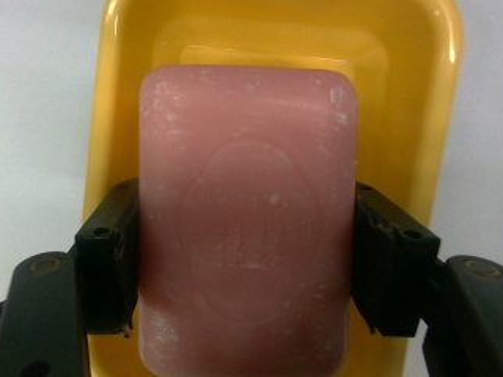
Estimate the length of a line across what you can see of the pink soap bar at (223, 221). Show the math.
True span: about 4.5 cm
Opposite edges: (140, 221), (352, 221)
Apparent span = 352 - 140 = 212 px
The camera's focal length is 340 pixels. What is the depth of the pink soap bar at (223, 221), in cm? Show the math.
Distance from the camera = focal length * true span / apparent span = 340 * 4.5 / 212 = 7.2 cm
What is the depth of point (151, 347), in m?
0.075
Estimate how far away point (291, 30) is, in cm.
10.7
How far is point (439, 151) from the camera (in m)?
0.089
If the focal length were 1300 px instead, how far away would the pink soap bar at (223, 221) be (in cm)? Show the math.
Distance from the camera = focal length * true span / apparent span = 1300 * 4.5 / 212 = 27.6 cm
